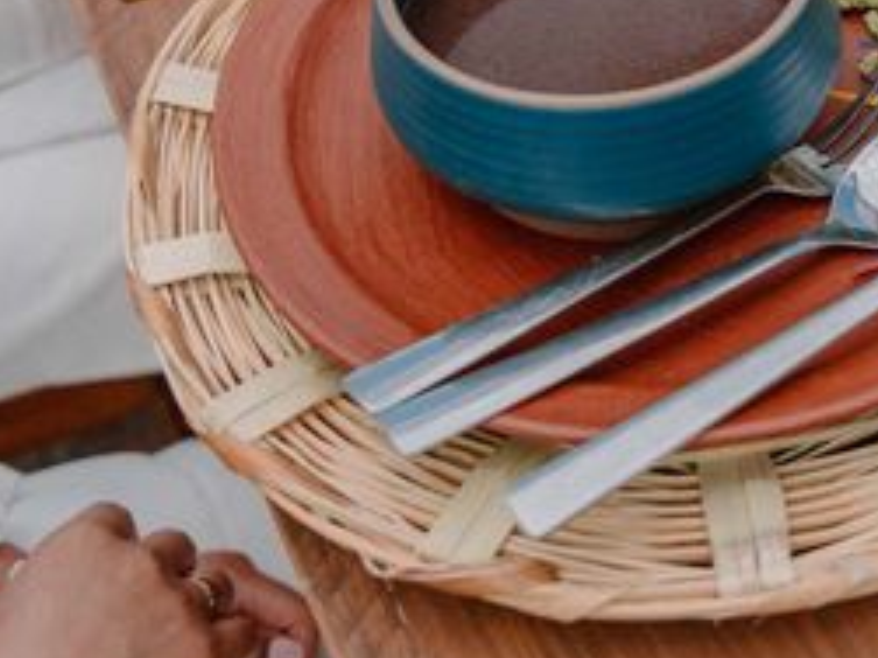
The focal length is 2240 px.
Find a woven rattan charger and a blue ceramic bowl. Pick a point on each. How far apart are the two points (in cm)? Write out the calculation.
Woven rattan charger: pixel (799, 488), depth: about 58.1 cm
Blue ceramic bowl: pixel (617, 124), depth: about 56.0 cm
Gap in the image plane: about 10.5 cm
Depth gap = 58.1 - 56.0 = 2.1 cm
Distance = sqrt(gap in the image plane^2 + depth gap^2) = sqrt(10.5^2 + 2.1^2) = 10.7 cm
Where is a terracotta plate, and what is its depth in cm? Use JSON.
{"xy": [466, 253], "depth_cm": 61.3}
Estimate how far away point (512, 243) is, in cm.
61.5
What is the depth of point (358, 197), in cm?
62.9
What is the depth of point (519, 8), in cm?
62.9
